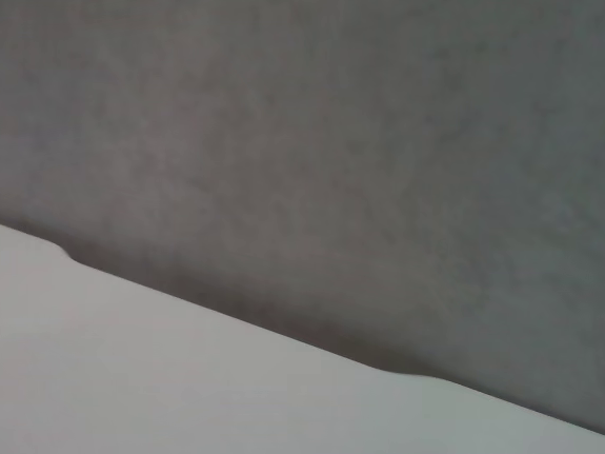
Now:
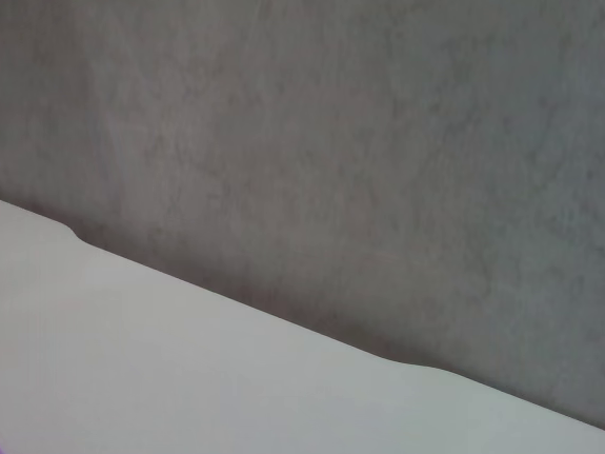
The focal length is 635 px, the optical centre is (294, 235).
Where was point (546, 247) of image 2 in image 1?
[540, 254]
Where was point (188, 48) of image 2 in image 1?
[175, 62]
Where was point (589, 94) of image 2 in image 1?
[579, 100]
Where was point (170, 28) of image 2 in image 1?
[156, 42]
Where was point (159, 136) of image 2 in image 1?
[148, 151]
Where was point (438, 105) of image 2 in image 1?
[427, 115]
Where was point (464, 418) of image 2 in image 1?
[464, 429]
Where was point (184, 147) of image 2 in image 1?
[173, 162]
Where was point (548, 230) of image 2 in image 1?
[542, 237]
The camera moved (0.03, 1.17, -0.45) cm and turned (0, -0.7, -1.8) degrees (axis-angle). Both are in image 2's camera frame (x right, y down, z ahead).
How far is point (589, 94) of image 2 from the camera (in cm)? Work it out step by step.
Match in image 1: (579, 100)
Lens distortion: small
Without the rotation = (579, 100) rotated by (0, 0.7, 1.8) degrees = (593, 108)
Parallax in y = 108 - 94 = 14 px
Pixels from centre = 108 - 235 = -127 px
Depth = (focal length * move down - pixels from centre * move ahead) / parallax = (635 * 1.17 - (-127) * (-0.45)) / 14 = (742.95 - 57.15) / 14 = 685.8 / 14 = 49.0 cm
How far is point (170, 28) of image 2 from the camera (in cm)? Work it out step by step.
Match in image 1: (156, 42)
Lens distortion: small
Without the rotation = (156, 42) rotated by (0, 0.7, 1.8) degrees = (170, 38)
Parallax in y = 38 - 28 = 10 px
Pixels from centre = 38 - 235 = -197 px
Depth = (focal length * move down - pixels from centre * move ahead) / parallax = (635 * 1.17 - (-197) * (-0.45)) / 10 = (742.95 - 88.65) / 10 = 654.3 / 10 = 65.4 cm
